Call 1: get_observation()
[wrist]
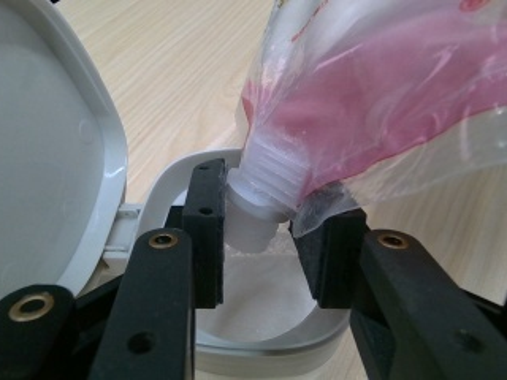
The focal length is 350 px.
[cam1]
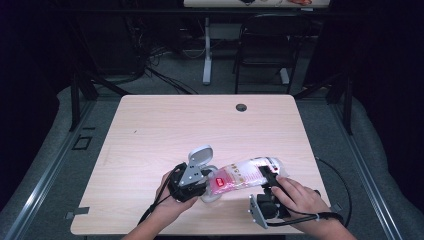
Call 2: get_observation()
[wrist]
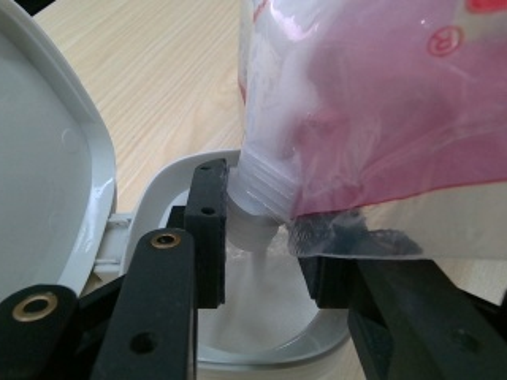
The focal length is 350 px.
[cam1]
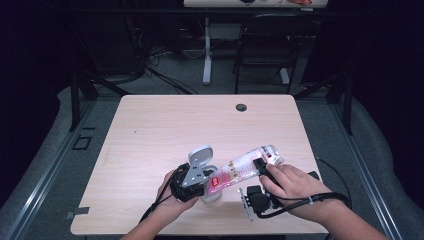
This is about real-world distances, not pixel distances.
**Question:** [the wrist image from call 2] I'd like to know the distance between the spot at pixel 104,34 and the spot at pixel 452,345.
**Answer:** Estimated: 45.7 centimeters.

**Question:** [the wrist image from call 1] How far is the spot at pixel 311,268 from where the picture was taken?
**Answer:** Roughly 9.3 centimeters from the viewpoint.

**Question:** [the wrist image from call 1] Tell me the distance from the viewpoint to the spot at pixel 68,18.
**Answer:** Roughly 44.1 centimeters.

